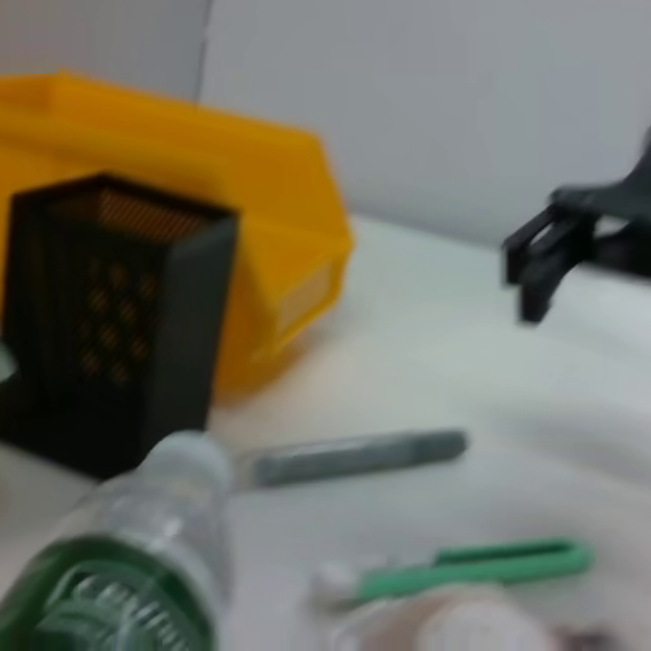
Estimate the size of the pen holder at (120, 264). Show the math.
Real span ≈ 13.0 cm
Opposite edges: (84, 472), (130, 182)
Span in the image = √((130 − 84)² + (472 − 182)²) = 294 px
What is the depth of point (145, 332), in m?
0.383
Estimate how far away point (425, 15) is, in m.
0.899
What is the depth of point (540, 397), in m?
0.577
